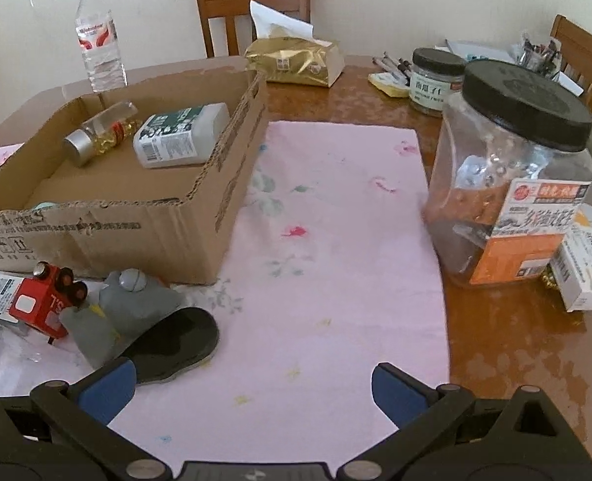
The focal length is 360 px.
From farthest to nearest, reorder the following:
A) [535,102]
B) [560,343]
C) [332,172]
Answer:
1. [332,172]
2. [560,343]
3. [535,102]

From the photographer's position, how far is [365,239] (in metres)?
0.28

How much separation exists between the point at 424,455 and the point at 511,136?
0.18 m

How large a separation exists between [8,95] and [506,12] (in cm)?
220.8

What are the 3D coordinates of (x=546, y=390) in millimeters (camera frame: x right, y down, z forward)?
(172, 93, 188)

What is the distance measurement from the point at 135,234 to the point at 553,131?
10.01 inches

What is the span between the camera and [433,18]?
106.4cm

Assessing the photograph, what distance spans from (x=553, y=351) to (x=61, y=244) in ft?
1.20

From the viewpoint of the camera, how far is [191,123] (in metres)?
0.31

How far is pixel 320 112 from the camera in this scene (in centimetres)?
44.5

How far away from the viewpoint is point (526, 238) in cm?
20.9

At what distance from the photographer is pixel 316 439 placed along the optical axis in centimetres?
17.8

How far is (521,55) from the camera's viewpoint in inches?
11.40

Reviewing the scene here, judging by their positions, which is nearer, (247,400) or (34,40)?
(247,400)

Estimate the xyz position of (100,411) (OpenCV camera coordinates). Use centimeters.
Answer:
(-5.8, 5.1, 9.1)

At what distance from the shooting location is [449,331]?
224mm

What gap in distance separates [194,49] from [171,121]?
3.658 ft

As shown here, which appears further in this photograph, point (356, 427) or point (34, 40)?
point (34, 40)

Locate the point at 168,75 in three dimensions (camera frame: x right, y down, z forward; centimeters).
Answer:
(-22.4, -31.1, 60.3)

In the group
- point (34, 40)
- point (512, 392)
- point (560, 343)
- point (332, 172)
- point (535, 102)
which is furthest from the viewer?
point (34, 40)

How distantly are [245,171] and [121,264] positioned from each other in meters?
0.13

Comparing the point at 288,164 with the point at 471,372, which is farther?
the point at 288,164

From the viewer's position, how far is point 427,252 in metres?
0.27
